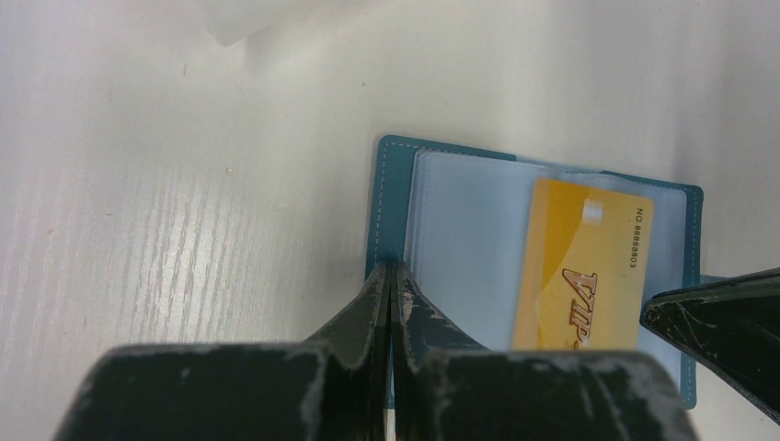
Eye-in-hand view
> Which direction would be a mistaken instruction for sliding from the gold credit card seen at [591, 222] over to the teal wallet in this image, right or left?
right
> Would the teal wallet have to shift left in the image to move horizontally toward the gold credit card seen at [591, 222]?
no
